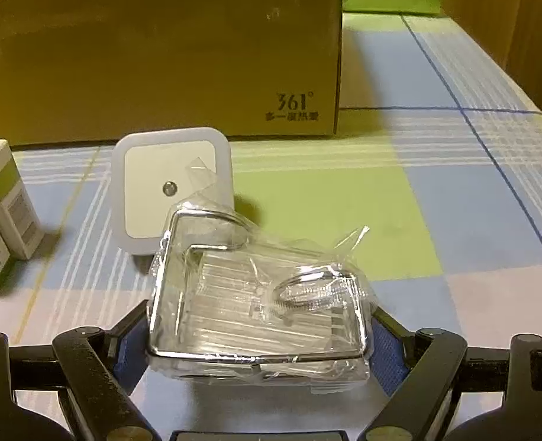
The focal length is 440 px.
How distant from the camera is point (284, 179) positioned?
0.28 meters

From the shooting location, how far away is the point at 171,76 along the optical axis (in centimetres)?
27.9

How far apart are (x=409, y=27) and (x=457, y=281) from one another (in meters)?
0.37

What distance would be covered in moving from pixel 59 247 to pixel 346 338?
193 millimetres

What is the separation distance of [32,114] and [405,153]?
0.28m

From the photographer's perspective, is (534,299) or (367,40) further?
(367,40)

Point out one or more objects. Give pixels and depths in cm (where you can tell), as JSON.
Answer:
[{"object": "wire rack", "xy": [254, 298]}, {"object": "white square night light", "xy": [171, 191]}, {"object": "checked cloth", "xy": [467, 209], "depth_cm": 26.0}, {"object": "open cardboard box", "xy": [136, 43], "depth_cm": 26.1}]

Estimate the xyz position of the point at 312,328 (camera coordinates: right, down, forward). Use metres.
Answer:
(0.012, 0.032, 0.127)

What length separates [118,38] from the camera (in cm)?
25.8

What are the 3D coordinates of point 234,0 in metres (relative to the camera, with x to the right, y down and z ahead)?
(-0.022, -0.132, 0.242)

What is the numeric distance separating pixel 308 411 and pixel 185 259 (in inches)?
3.53

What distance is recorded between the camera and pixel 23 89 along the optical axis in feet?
0.93

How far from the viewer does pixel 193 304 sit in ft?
0.43

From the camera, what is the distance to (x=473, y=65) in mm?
403

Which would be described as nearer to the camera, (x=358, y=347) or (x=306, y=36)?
(x=358, y=347)

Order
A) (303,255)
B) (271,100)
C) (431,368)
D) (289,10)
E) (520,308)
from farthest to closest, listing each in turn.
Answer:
(271,100) > (289,10) > (520,308) > (303,255) > (431,368)

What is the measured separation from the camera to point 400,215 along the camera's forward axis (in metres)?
0.26

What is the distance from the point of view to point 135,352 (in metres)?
0.11
